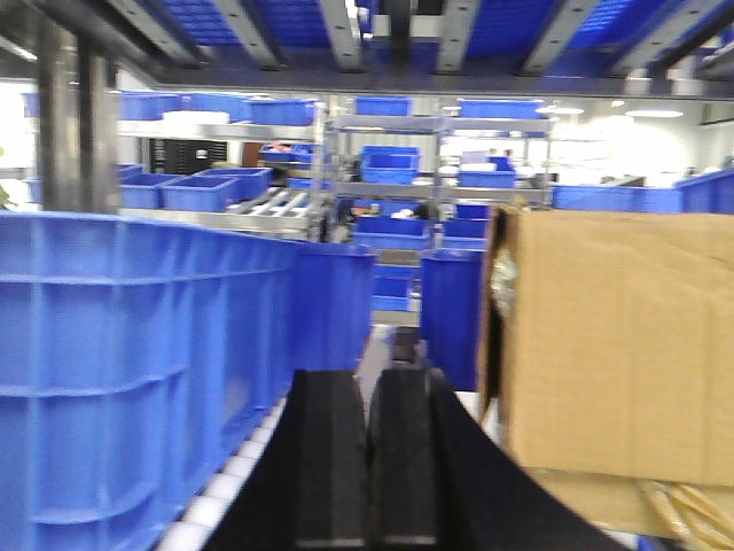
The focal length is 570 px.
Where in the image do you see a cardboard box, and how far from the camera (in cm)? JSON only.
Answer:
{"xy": [614, 357], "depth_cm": 35.3}

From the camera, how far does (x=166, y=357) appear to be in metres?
0.306

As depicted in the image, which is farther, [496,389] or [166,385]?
[496,389]

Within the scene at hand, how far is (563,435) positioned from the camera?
1.165 ft

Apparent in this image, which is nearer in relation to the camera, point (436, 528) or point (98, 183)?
point (436, 528)

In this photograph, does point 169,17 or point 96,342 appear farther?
point 169,17

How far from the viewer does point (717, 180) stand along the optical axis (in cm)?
87.9

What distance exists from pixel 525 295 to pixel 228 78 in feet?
2.787

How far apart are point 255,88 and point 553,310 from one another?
2.664 feet

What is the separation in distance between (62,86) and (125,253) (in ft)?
2.586

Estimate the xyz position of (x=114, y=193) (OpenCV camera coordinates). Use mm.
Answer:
(-427, -114, 989)

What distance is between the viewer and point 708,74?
1.011m

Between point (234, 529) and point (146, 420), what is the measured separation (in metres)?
0.251

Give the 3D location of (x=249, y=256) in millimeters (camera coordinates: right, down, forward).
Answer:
(-92, -2, 464)

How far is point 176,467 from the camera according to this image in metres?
0.323

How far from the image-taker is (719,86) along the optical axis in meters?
1.021

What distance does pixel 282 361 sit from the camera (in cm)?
63.1

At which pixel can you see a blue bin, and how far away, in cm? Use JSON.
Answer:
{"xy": [127, 367], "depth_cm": 28.2}

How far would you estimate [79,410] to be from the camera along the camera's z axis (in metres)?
0.260
